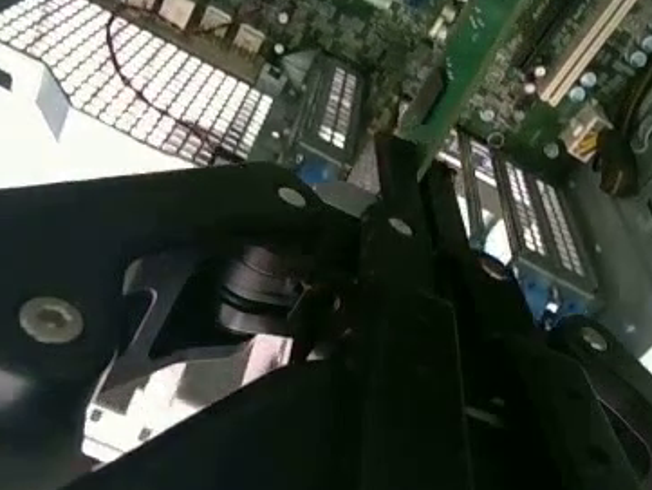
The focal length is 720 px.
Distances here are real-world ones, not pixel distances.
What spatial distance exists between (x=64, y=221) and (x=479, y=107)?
316 mm

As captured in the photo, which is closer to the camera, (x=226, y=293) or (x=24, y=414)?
(x=24, y=414)

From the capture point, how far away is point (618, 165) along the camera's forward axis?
0.318 metres

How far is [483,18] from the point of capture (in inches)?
6.35

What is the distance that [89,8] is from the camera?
0.321 meters

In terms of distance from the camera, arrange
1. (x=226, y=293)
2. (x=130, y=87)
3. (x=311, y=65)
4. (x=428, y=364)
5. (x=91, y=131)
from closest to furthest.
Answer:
(x=428, y=364) < (x=226, y=293) < (x=91, y=131) < (x=130, y=87) < (x=311, y=65)

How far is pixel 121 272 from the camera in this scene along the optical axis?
0.280 feet

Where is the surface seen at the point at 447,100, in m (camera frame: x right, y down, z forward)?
(0.028, -0.033, 0.161)

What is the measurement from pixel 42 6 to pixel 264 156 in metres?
0.114

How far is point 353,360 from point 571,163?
327 millimetres

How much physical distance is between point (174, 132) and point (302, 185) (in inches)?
6.57

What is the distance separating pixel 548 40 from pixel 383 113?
94 millimetres

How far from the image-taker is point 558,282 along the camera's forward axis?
0.300 m

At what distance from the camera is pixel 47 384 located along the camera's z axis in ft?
0.230

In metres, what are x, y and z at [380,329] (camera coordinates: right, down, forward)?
(0.007, 0.011, 0.090)

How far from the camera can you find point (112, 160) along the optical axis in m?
0.240

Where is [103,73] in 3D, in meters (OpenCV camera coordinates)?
(-0.088, -0.068, 0.285)

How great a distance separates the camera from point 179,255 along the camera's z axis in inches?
3.80

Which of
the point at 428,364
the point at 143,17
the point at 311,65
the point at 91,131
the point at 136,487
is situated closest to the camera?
the point at 136,487

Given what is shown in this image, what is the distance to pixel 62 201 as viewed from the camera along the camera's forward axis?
0.298 ft

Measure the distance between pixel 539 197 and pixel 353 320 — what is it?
0.928 ft

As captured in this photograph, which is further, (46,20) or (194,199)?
(46,20)
